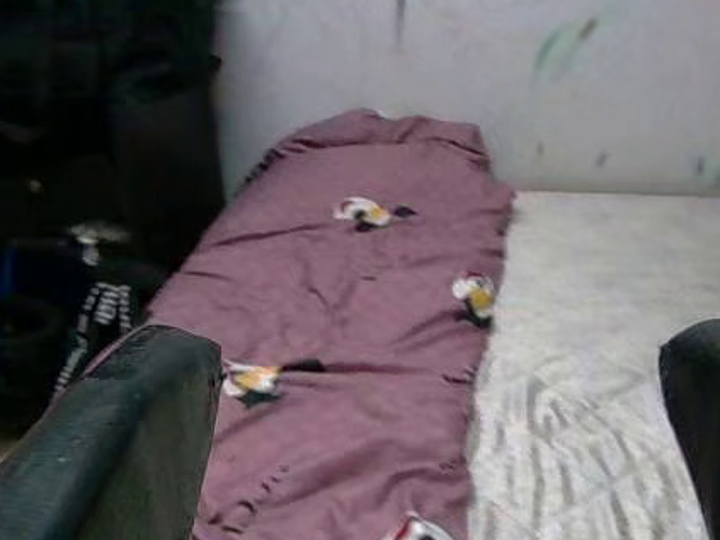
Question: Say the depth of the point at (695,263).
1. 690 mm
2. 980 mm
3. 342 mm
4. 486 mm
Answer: 2

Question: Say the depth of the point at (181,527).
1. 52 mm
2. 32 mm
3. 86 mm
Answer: 3

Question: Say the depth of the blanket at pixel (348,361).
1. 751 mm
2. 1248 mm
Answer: 1

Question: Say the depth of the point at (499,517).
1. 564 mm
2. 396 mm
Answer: 1

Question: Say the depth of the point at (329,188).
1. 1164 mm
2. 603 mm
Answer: 1

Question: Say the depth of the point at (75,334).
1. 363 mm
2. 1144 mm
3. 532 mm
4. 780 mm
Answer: 2

